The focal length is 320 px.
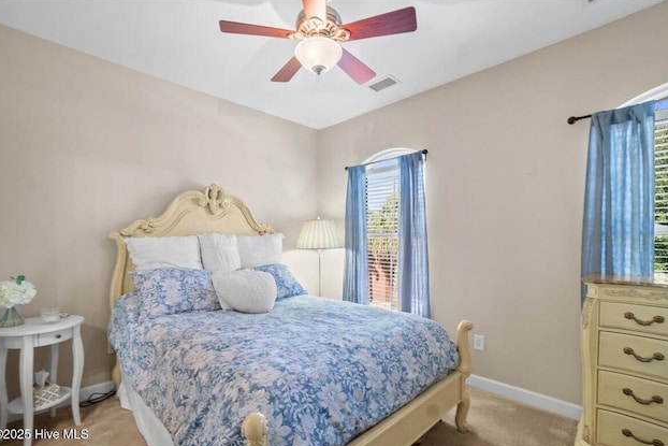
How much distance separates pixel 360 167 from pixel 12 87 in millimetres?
2877

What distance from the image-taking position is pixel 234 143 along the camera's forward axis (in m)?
3.36

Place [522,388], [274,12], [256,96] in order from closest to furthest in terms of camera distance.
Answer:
[274,12] → [522,388] → [256,96]

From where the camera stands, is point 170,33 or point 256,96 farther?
point 256,96

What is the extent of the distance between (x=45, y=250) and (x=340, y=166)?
2830 millimetres

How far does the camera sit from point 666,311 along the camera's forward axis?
1.49m

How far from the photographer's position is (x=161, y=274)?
7.43 ft

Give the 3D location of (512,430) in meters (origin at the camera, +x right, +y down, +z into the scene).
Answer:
(1.14, 1.32, 2.03)

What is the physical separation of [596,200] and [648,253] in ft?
1.32

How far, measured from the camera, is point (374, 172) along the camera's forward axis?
3611 millimetres

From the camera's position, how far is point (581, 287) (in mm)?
2130

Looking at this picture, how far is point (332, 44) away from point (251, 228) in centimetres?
220

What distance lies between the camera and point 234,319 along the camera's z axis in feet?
6.59

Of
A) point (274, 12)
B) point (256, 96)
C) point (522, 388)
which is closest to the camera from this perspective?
point (274, 12)

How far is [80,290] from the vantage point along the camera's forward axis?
2391 mm

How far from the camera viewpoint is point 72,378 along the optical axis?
226 cm

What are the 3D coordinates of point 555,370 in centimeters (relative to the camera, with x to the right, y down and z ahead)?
(157, 104, 225)

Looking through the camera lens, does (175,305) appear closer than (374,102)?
Yes

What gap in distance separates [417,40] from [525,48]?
2.77 ft

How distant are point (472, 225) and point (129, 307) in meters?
2.70

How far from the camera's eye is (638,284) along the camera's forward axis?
5.02 ft

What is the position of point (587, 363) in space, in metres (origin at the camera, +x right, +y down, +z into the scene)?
(1.34, 0.74, 1.69)

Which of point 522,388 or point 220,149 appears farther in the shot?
point 220,149
